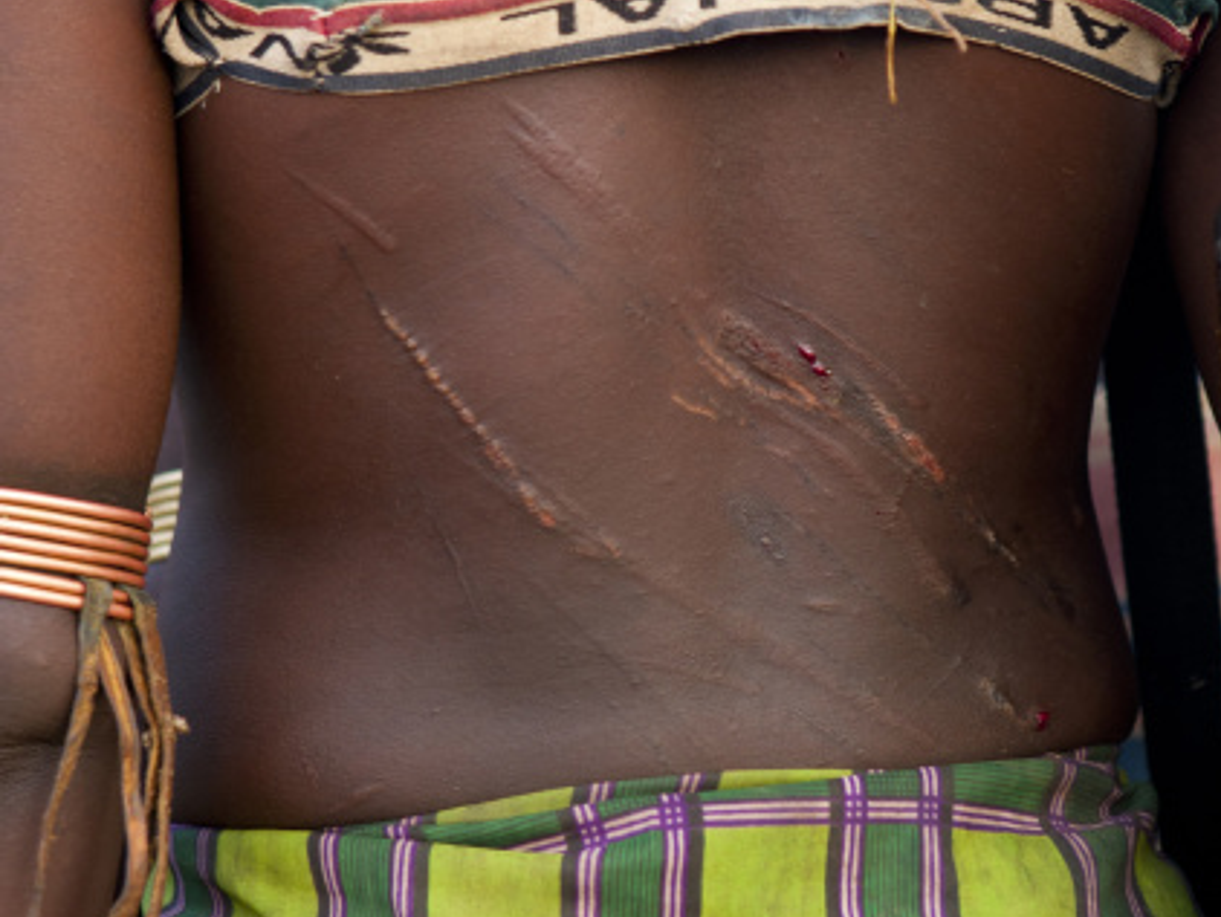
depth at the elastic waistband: 102.1cm.
